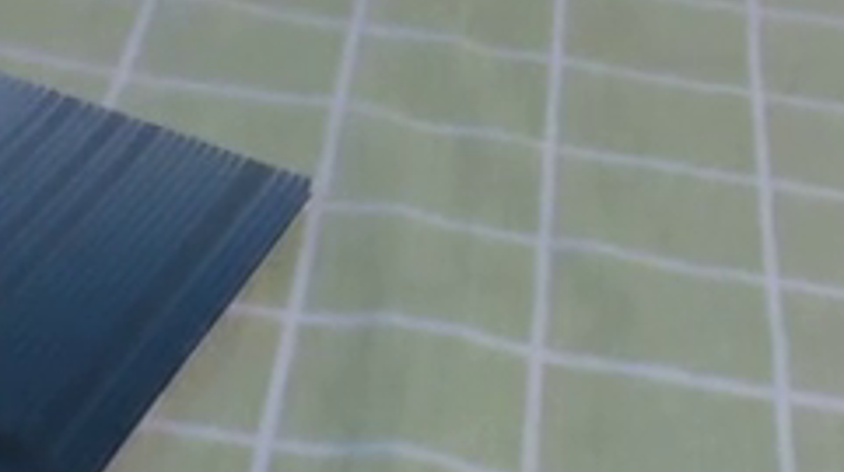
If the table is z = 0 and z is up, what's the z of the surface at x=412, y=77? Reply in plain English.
Its height is 0 millimeters.
